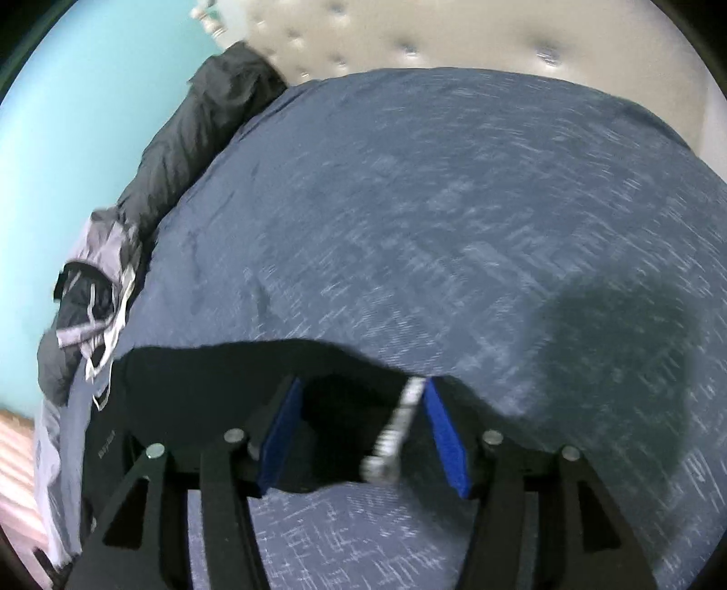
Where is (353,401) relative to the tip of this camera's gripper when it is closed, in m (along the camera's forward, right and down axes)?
(0.005, -0.007, 0.007)

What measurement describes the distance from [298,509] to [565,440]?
138 mm

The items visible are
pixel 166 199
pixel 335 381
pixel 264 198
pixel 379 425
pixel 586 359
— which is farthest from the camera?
pixel 166 199

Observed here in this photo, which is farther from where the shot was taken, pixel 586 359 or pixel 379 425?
pixel 379 425

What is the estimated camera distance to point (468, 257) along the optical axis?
0.14 meters

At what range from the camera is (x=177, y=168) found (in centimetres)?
61.0

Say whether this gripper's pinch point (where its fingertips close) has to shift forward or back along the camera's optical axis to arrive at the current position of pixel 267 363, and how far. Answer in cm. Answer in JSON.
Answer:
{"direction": "forward", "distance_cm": 5.1}

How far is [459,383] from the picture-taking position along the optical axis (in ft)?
0.37

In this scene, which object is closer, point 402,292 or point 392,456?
point 392,456

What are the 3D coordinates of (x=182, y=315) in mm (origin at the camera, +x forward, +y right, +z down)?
(327, -249, 3)

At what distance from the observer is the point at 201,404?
0.672 ft

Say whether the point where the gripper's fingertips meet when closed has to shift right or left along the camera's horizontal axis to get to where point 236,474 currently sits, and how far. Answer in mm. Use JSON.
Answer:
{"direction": "left", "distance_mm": 36}

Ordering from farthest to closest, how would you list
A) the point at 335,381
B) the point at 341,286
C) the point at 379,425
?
the point at 341,286 → the point at 335,381 → the point at 379,425

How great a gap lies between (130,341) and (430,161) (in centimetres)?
62.4

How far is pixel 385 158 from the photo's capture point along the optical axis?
21.3 centimetres

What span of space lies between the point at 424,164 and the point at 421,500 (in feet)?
0.69

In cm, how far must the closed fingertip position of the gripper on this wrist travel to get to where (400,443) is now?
3.1

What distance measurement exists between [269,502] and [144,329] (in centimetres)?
45.1

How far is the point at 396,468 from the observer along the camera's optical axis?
0.352ft

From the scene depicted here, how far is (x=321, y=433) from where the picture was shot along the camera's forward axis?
5.27 inches

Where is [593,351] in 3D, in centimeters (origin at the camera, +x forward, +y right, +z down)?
(8.4, 9.3, 1.6)

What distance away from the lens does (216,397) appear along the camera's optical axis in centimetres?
19.8

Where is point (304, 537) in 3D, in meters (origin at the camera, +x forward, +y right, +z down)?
(0.116, -0.033, 0.125)

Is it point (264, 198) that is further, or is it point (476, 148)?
point (264, 198)

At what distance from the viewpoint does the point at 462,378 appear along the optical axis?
0.373 ft

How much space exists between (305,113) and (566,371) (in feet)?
1.67
